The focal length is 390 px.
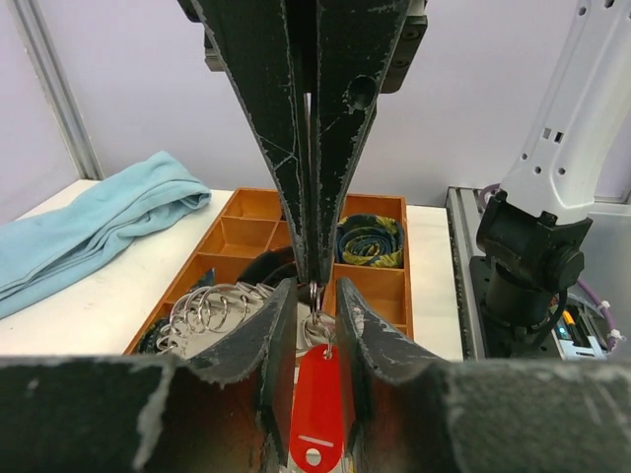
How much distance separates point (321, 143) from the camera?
111mm

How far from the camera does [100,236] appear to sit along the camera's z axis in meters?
0.529

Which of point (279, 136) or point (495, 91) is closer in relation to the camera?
point (279, 136)

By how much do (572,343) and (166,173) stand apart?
600mm

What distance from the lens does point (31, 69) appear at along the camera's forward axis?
2.179ft

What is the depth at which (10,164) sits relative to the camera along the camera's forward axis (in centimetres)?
64.2

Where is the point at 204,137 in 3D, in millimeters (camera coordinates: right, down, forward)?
(-218, -184, 715)

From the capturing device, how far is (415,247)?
1.799 ft

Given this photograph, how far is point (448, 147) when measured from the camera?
2.117ft

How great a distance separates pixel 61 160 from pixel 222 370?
844 millimetres

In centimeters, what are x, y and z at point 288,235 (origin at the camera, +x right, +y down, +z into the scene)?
(-4.4, -0.1, 50.8)

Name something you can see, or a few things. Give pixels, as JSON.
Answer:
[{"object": "red key", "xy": [315, 404]}, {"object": "keyring", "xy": [212, 310]}]

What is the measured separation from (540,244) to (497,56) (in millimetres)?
364

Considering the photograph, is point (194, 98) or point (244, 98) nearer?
point (244, 98)

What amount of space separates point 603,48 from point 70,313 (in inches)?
22.61

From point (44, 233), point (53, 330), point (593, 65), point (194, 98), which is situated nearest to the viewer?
point (593, 65)

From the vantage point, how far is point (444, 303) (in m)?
0.457

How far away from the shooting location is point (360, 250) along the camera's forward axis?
0.470 metres
